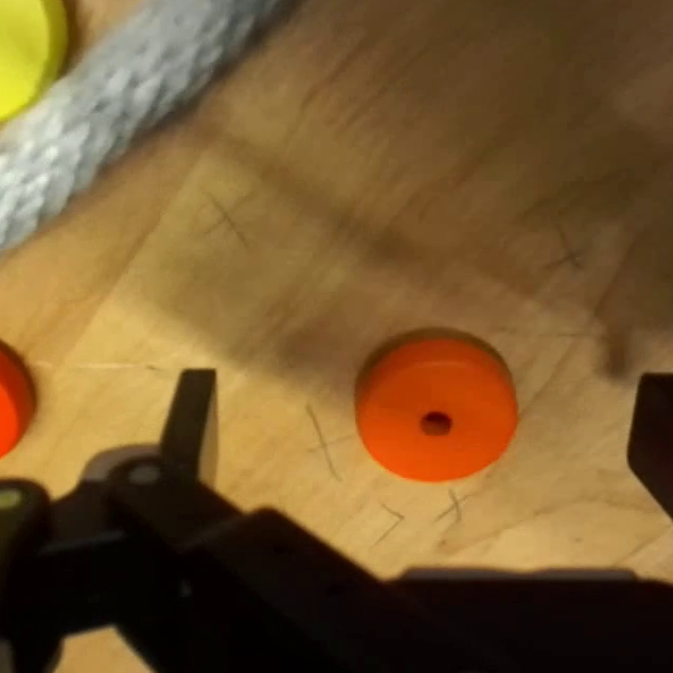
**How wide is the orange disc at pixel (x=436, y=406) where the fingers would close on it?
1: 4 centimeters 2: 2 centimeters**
1

